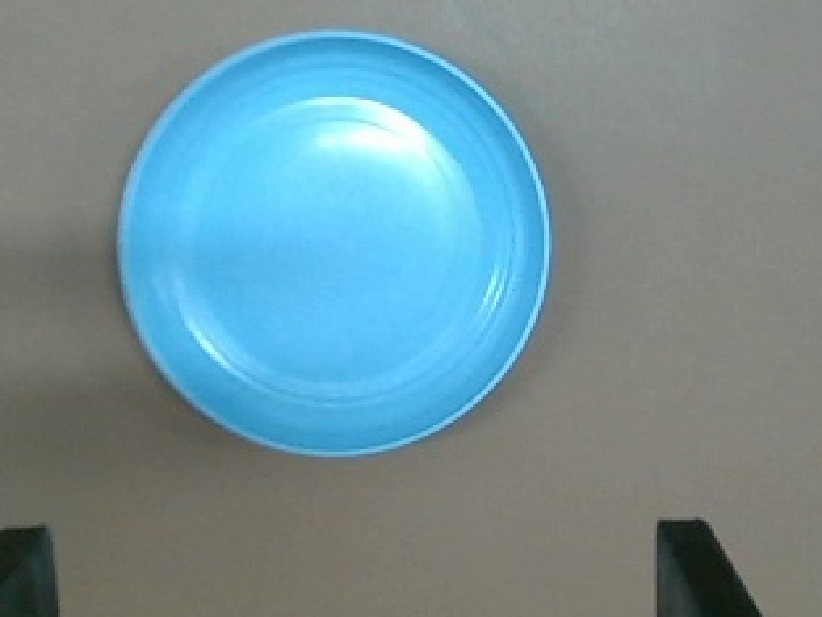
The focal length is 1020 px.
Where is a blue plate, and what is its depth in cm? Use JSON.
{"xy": [334, 242], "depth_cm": 49.3}
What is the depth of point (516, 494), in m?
0.511
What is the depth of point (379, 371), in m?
0.495
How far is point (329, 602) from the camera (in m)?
0.507
